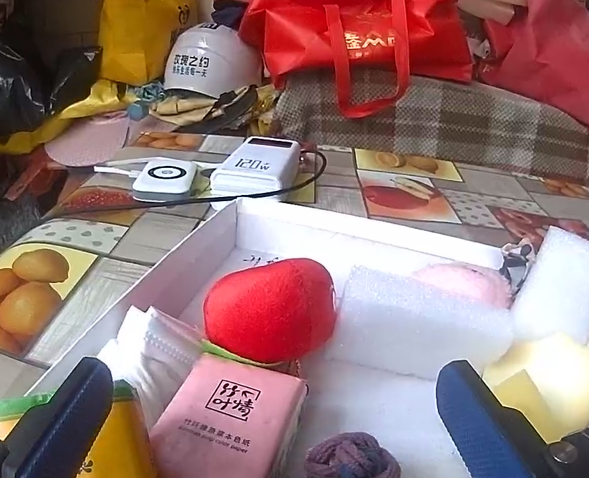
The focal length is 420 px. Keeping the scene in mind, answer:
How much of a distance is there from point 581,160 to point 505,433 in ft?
2.626

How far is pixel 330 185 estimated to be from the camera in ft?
1.584

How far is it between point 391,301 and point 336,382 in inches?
2.23

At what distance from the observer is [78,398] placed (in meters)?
0.084

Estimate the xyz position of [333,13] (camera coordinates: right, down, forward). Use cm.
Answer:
(7.1, -38.7, 64.3)

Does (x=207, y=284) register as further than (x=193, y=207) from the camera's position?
No

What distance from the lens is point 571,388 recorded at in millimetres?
161

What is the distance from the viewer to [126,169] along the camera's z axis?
442 millimetres

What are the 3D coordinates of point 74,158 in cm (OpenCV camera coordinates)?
(-43.3, -16.4, 73.4)

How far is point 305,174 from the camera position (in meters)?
0.501

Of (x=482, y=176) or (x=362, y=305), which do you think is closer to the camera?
(x=362, y=305)

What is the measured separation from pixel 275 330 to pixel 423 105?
636 mm

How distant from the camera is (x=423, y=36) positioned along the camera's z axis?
622mm

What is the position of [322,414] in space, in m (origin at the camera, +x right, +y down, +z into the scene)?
(0.014, 0.084, 0.187)

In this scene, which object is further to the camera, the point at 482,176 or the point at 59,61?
the point at 59,61

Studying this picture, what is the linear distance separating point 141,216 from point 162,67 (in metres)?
0.579

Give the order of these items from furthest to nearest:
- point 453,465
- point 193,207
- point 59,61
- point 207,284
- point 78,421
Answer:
point 59,61
point 193,207
point 207,284
point 453,465
point 78,421

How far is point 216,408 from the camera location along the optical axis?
0.495ft

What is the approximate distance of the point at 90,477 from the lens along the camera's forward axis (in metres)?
0.097

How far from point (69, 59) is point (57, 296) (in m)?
0.751

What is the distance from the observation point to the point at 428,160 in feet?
1.997

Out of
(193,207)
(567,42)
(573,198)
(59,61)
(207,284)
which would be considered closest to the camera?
(207,284)

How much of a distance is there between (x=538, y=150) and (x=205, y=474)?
786mm
